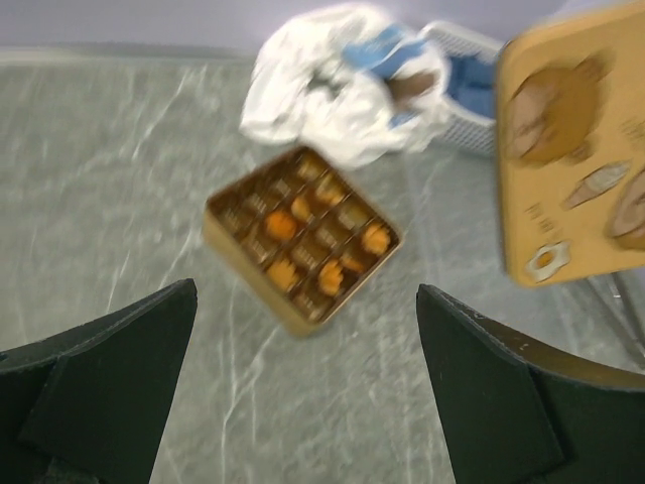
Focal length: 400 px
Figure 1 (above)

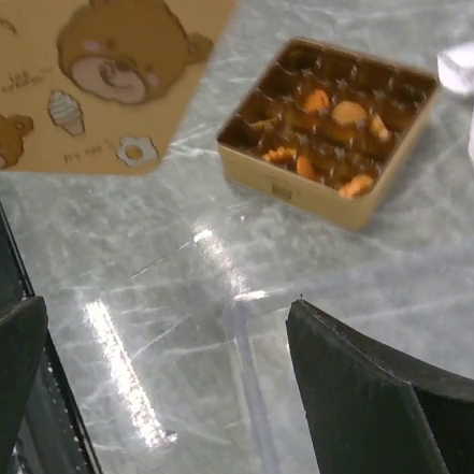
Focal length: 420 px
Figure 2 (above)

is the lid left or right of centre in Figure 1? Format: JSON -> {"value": "right"}
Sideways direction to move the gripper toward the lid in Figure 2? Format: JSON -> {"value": "left"}
